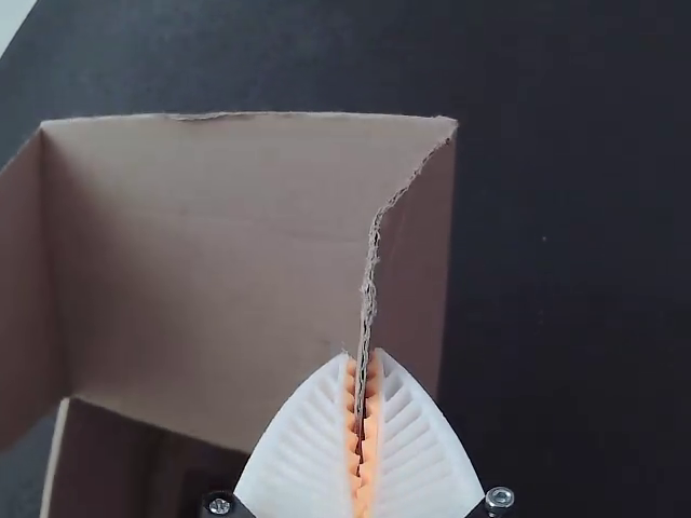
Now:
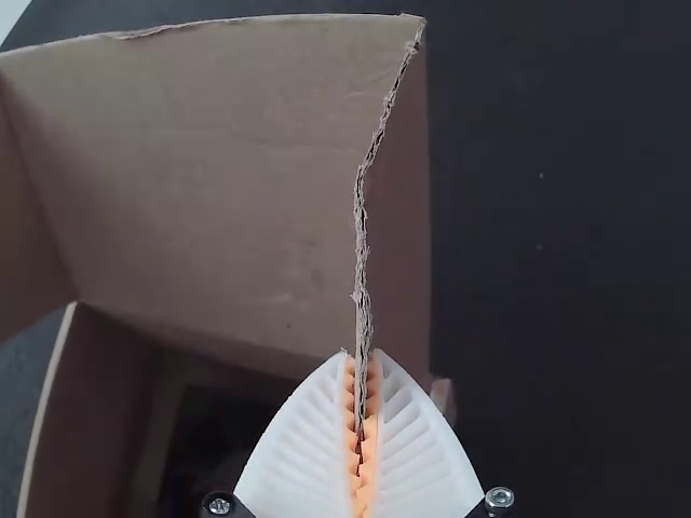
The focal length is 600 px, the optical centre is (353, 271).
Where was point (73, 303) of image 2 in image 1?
[67, 399]
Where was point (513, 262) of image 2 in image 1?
[515, 336]
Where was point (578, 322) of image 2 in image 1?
[581, 396]
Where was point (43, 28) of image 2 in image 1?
[25, 67]
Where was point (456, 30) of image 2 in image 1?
[452, 72]
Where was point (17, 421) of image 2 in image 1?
[23, 488]
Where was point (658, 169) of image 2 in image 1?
[666, 225]
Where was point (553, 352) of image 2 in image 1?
[555, 429]
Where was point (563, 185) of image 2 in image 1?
[567, 248]
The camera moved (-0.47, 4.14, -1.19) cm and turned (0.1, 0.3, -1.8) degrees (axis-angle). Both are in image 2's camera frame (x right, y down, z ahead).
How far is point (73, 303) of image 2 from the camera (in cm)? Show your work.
Match in image 1: (67, 399)
Lens distortion: too large to triangulate
Depth ~ 24.8 cm
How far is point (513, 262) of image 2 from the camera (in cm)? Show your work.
Match in image 1: (515, 336)
Lens distortion: small
Without the rotation = (515, 336) rotated by (-0.1, -0.3, 1.8) degrees = (510, 342)
Disparity in y = 342 - 262 = 80 px
Pixels from centre = 342 - 271 = 71 px
Depth = (focal length * move down - pixels from centre * move ahead) / disparity = (600 * 4.14 - 71 * (-1.19)) / 80 = (2484 - (-84.49)) / 80 = 2568.49 / 80 = 32.1 cm
